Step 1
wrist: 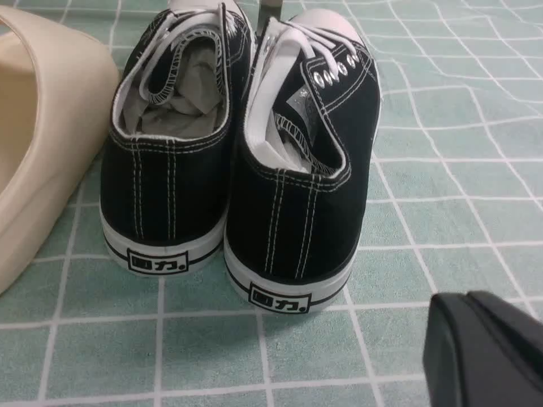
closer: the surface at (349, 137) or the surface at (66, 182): the surface at (349, 137)
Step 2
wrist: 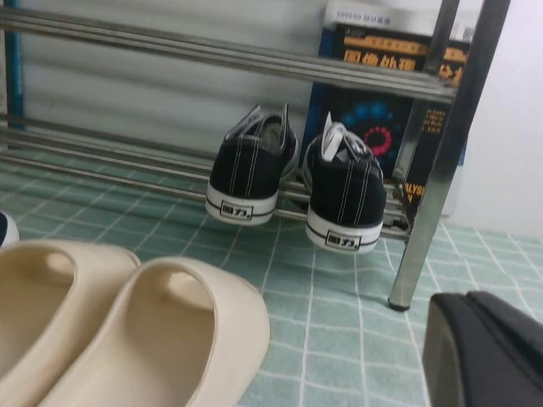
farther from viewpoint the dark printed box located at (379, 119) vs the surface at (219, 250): the dark printed box located at (379, 119)
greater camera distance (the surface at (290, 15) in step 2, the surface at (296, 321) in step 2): the surface at (290, 15) in step 2
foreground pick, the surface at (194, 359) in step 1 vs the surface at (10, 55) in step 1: the surface at (194, 359) in step 1
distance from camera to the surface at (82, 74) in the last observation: 0.795 meters
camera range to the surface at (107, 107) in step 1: 0.340 meters
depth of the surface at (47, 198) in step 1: 0.272 meters
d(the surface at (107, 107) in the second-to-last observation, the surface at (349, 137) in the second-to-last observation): 0.189 meters
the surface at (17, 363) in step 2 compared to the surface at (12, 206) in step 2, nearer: the surface at (17, 363) in step 2
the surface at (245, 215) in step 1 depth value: 0.224 meters
